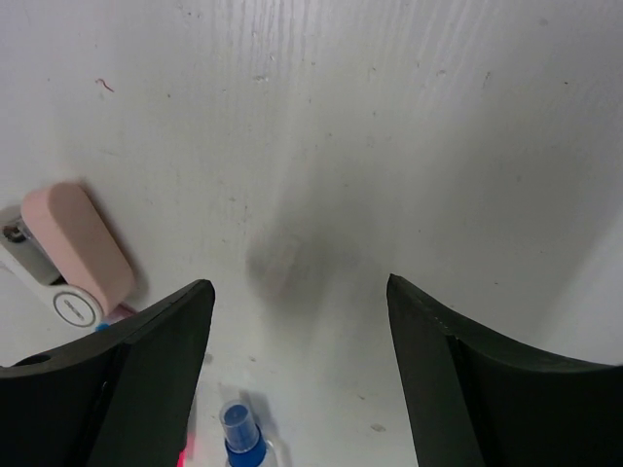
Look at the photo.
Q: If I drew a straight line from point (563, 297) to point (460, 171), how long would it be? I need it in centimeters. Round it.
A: About 7 centimeters.
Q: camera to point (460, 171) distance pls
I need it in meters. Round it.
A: About 0.14 meters.
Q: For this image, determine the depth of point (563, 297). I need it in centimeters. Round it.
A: About 16 centimeters.
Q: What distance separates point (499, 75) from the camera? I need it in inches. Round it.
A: About 5 inches.
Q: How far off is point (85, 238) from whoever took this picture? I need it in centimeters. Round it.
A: About 17 centimeters.
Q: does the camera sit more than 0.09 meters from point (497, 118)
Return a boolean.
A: True
